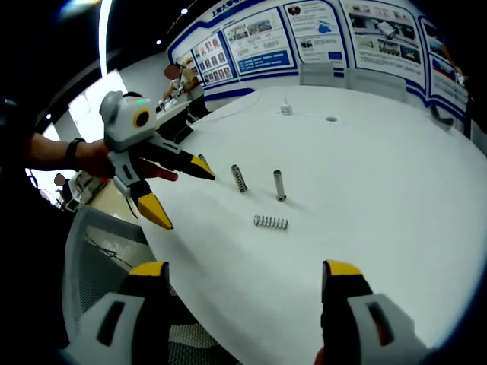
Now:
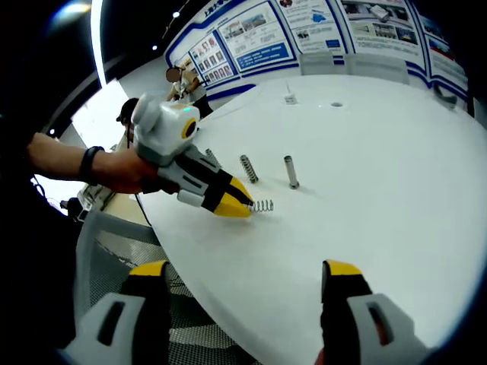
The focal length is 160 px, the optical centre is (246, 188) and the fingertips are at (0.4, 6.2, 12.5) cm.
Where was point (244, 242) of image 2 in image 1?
[233, 248]
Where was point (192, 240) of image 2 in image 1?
[180, 242]
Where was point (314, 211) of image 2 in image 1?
[299, 225]
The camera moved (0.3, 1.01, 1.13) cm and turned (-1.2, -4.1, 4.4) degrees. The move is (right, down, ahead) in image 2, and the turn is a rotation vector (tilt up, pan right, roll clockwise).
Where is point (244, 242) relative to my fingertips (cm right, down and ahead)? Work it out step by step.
In image 1: (233, 248)
Lens distortion: small
Corrected for the turn = (233, 248) rotated by (1.2, 4.1, -4.4) degrees = (249, 244)
Parallax in x = 249 − 244 = 5 px, too small to triangulate
Depth ≈ 22.1 cm
Right of the camera ≈ -0.3 cm
Down from the camera ≈ 7.8 cm
Offset = (right, down, depth) − fingertips = (-0.3, 7.8, 22.1) − (0.4, 6.2, 12.5) = (-0.7, 1.6, 9.6) cm
Between the fingers? no
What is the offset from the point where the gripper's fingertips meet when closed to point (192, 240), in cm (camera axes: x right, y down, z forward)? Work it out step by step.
In image 1: (180, 242)
Lens distortion: small
Corrected for the turn = (180, 242) rotated by (1.2, 4.1, -4.4) degrees = (197, 241)
Parallax in x = 197 − 192 = 5 px, too small to triangulate
Depth ≈ 26.0 cm
Right of the camera ≈ -9.5 cm
Down from the camera ≈ 9.2 cm
Offset = (right, down, depth) − fingertips = (-9.5, 9.2, 26.0) − (0.4, 6.2, 12.5) = (-9.9, 3.0, 13.5) cm
Between the fingers? no
